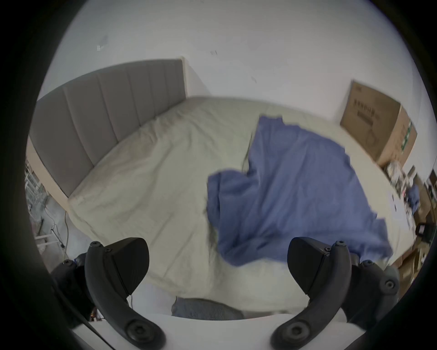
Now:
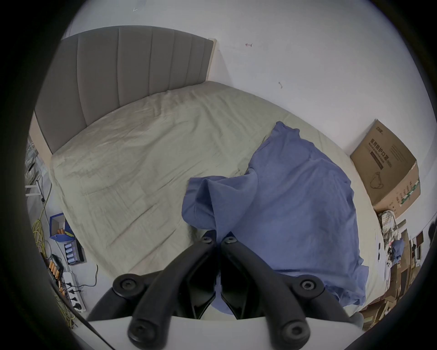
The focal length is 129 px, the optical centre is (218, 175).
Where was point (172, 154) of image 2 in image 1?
[178, 169]
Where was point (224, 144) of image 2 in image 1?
[219, 149]
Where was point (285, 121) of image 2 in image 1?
[268, 113]
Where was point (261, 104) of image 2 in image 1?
[242, 104]
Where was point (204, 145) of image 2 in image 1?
[202, 154]
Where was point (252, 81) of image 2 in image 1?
[228, 85]
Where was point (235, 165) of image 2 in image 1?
[234, 164]
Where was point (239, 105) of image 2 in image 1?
[223, 111]
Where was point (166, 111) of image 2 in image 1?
[161, 135]
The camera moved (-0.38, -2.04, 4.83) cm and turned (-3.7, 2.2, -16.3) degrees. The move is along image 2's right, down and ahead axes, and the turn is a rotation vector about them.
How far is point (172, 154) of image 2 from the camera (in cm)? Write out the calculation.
In image 1: (178, 169)
Lens distortion: small
Without the rotation = (178, 169) rotated by (3.7, -2.2, 16.3) degrees = (177, 149)
Shift in x = 177 - 172 = 5 px, too small to triangulate
Estimated depth ≈ 26.9 cm
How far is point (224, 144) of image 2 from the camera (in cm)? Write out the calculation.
In image 1: (219, 149)
Lens distortion: small
Without the rotation = (219, 149) rotated by (3.7, -2.2, 16.3) degrees = (223, 141)
Shift in y = 141 - 144 = -3 px, too small to triangulate
Estimated depth ≈ 33.4 cm
